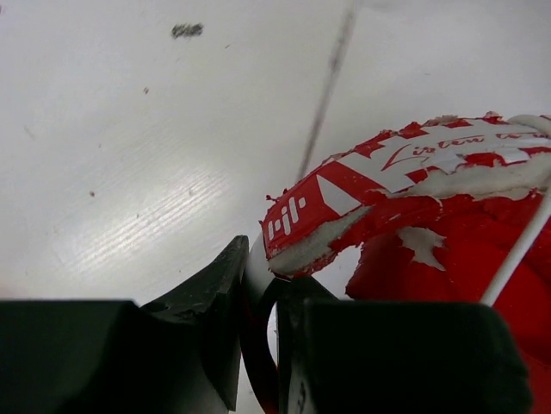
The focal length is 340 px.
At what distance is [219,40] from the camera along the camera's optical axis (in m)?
0.319

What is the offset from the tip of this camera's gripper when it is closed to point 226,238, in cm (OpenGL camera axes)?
(-4.2, -1.2, -18.8)

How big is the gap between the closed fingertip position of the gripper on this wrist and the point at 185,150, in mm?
208

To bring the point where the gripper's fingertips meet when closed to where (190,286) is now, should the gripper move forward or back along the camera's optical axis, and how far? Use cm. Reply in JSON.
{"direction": "back", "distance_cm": 6.0}

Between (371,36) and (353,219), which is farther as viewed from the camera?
(371,36)

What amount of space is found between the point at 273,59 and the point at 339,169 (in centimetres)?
26.8

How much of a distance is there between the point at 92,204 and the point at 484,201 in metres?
0.330

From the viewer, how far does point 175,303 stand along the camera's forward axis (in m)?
0.080

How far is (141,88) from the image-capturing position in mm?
317

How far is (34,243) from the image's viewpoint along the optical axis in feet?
1.051

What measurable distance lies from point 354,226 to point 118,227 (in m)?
0.301

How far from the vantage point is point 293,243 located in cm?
8.5

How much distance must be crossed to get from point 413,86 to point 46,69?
352 millimetres

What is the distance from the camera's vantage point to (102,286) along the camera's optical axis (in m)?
0.330

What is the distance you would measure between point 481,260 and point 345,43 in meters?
0.296

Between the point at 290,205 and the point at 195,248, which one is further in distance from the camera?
the point at 195,248

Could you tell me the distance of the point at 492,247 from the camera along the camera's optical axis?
0.095m

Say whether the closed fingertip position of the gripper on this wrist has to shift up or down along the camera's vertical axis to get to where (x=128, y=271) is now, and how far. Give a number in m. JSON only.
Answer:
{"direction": "down", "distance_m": 0.043}

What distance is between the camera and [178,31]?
12.41 inches

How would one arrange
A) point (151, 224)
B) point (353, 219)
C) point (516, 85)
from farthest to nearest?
point (516, 85)
point (151, 224)
point (353, 219)

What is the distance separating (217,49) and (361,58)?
14.1 centimetres

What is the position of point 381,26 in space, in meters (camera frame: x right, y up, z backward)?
(0.105, 0.182, -0.332)

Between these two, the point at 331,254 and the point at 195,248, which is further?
the point at 195,248

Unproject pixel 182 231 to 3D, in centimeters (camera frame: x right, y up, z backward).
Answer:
(-9.1, -2.1, -33.3)

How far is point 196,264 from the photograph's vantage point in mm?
337

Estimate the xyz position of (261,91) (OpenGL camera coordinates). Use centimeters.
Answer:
(-1.4, 11.4, -32.7)

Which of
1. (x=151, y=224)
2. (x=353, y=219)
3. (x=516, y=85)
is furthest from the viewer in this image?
(x=516, y=85)
